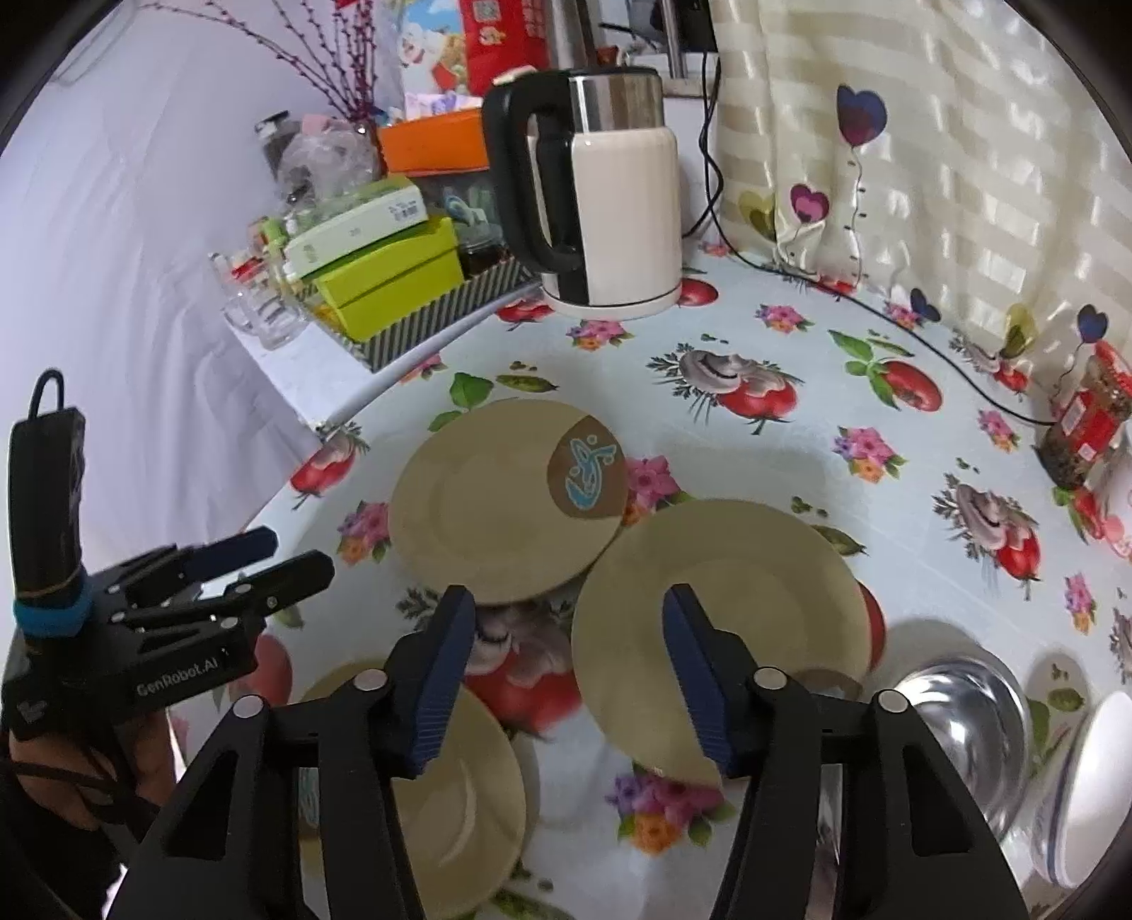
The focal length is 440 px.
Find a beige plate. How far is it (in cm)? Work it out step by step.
Pixel: (493, 512)
Endpoints: (406, 562), (614, 439)
Apparent size = sqrt((614 - 406)^2 + (562 - 439)^2) = 242 px
Real size ≈ 14.4 cm
Distance = focal length * real size / apparent size = 440 * 14.4 / 242 = 26.2 cm
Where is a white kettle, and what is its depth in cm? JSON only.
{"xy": [587, 174], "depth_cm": 27.7}
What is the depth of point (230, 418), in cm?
83.3
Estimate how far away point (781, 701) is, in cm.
6.6
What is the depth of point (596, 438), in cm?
26.9
